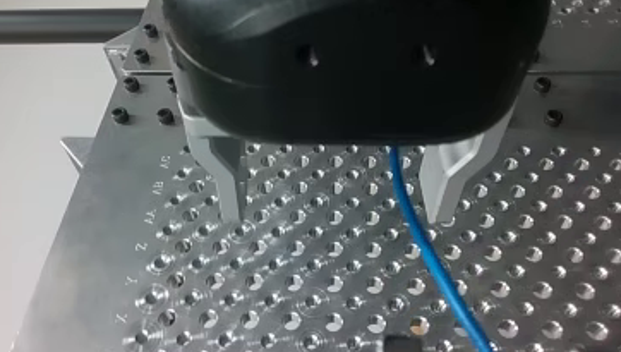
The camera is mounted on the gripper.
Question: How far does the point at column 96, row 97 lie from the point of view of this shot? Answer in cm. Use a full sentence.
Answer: The camera sees the point at column 96, row 97 at a depth of 137.4 centimeters.

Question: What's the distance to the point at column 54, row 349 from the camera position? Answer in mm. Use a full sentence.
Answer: The point at column 54, row 349 has a depth from the camera of 243 millimeters.

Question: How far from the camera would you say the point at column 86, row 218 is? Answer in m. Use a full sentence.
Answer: From the lens, the point at column 86, row 218 is about 0.290 meters away.

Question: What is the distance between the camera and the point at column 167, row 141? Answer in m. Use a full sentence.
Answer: Along the camera's viewing axis, the point at column 167, row 141 is 0.325 meters out.

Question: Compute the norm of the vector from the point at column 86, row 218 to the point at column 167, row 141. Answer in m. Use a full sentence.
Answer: Measured point to point, the point at column 86, row 218 and the point at column 167, row 141 are 0.068 meters apart.

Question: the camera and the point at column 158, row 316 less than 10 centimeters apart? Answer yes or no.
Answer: No

